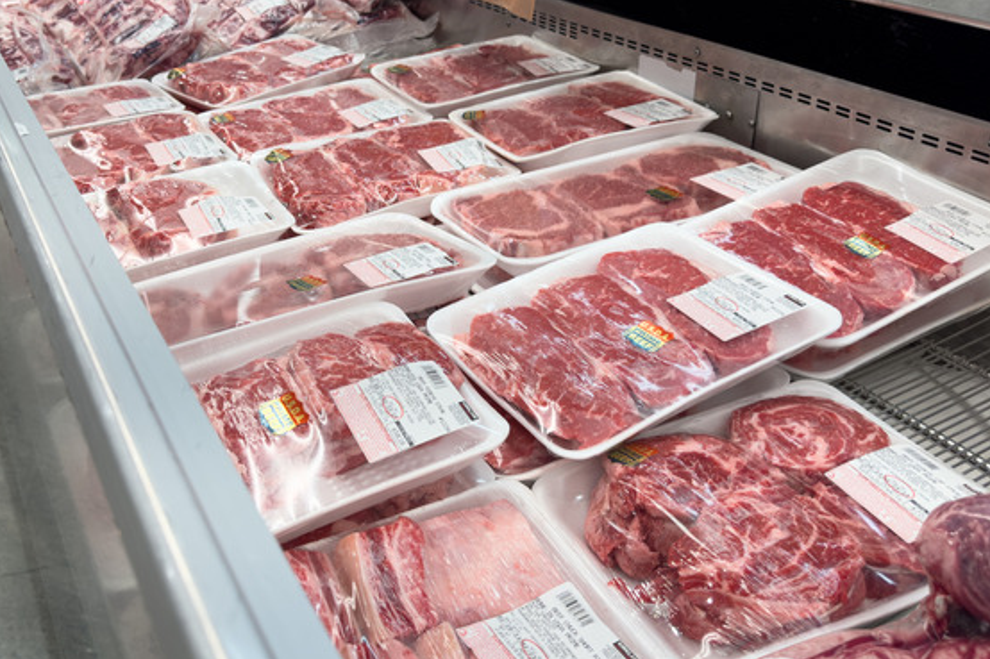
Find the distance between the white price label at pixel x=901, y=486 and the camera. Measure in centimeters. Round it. About 78 cm.
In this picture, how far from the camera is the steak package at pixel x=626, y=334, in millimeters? About 925 mm.
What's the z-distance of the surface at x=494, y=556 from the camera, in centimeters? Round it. About 76 cm.
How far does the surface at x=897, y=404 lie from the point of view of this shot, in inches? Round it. About 36 in.
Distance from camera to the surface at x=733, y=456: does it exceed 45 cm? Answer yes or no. Yes.
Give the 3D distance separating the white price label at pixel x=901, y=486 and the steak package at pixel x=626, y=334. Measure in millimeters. About 247 mm.
